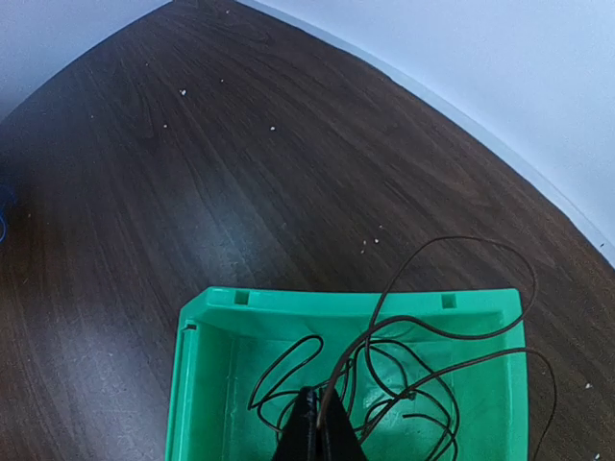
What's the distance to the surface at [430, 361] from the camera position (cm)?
The depth is 18.3 centimetres.

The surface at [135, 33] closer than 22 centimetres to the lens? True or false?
false

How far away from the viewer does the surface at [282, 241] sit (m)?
About 0.236 metres.

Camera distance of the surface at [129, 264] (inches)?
9.4 inches or so.

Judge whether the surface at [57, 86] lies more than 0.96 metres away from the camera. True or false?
false

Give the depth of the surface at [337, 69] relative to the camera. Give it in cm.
32.4 centimetres, roughly.

